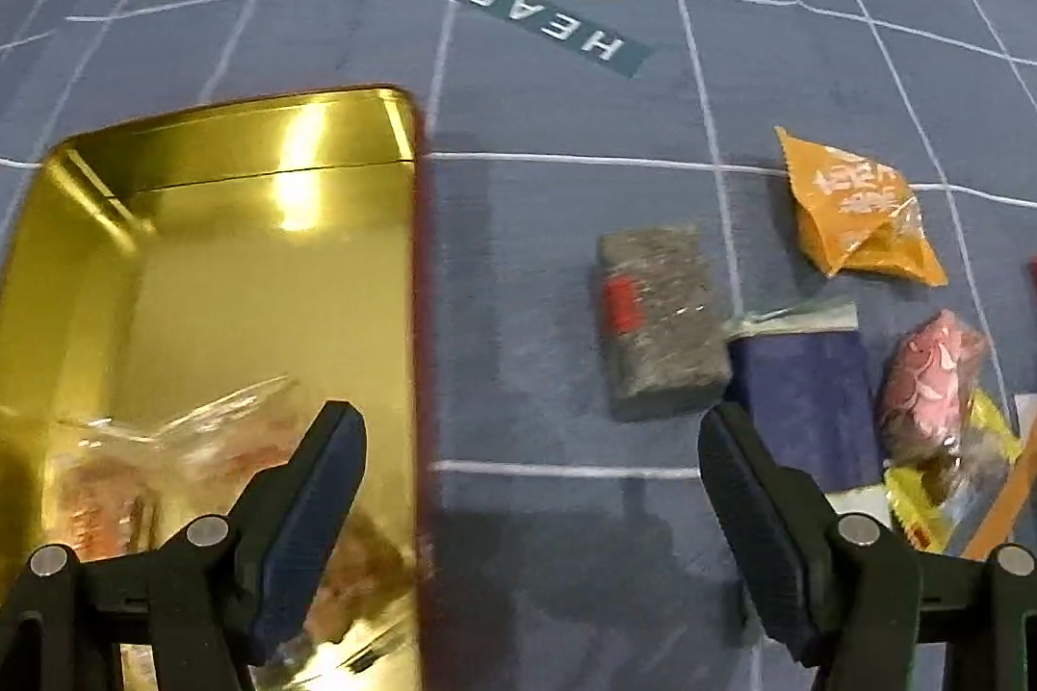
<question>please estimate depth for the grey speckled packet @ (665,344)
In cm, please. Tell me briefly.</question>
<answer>The depth of the grey speckled packet @ (665,344) is 18.3 cm.</answer>
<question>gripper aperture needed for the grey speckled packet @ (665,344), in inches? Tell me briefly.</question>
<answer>Measured across, the grey speckled packet @ (665,344) comes to 1.5 in.</answer>
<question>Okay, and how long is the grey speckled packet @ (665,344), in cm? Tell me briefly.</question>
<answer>A ruler laid along the grey speckled packet @ (665,344) would read about 6.2 cm.</answer>
